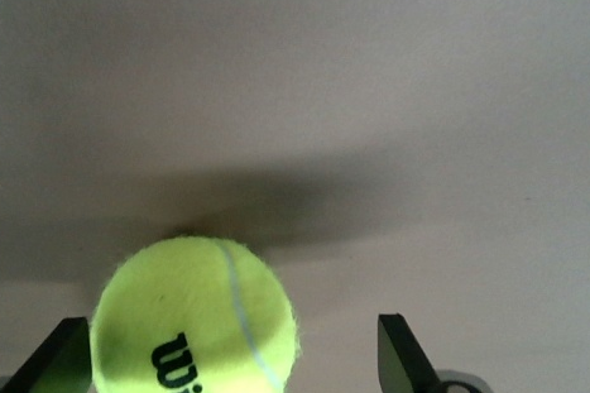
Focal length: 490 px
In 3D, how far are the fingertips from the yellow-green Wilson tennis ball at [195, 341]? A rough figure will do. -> 0.03 m
